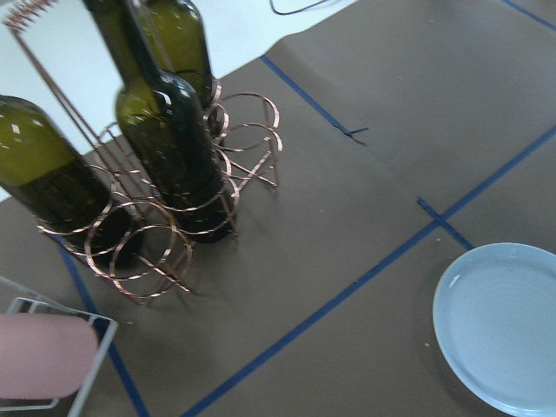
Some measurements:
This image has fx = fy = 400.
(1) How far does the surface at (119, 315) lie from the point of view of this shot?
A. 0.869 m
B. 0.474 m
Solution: B
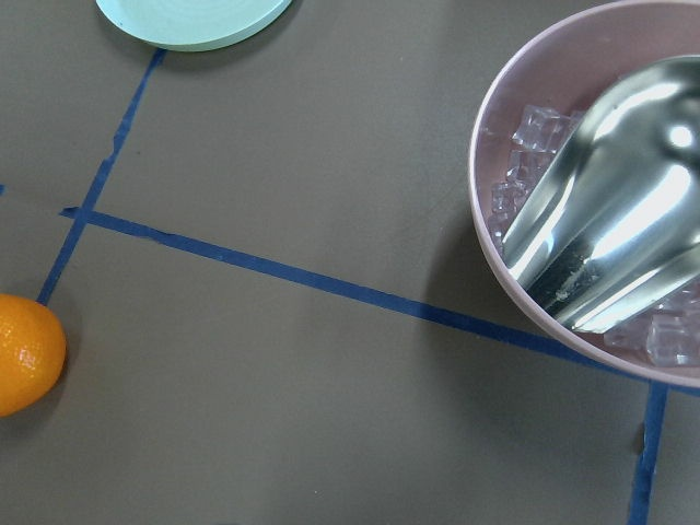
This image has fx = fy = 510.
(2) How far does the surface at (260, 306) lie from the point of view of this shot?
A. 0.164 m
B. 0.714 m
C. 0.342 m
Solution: C
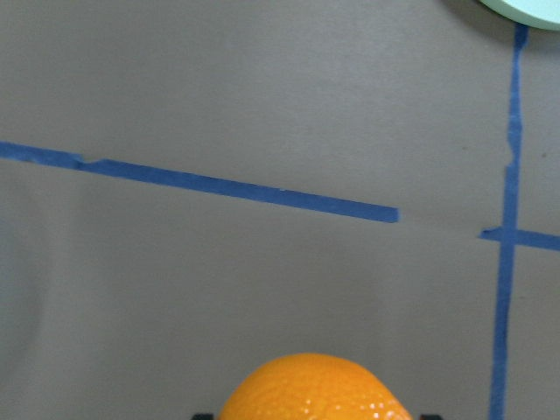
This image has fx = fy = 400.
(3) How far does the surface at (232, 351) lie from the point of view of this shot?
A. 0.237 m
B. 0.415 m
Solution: A
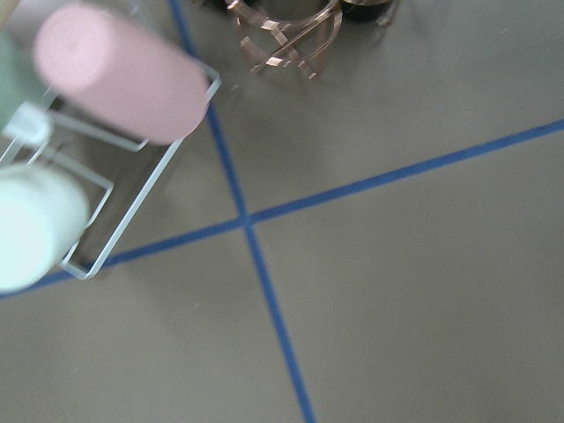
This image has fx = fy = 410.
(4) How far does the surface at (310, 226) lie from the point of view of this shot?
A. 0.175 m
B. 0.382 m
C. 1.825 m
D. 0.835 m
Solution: B
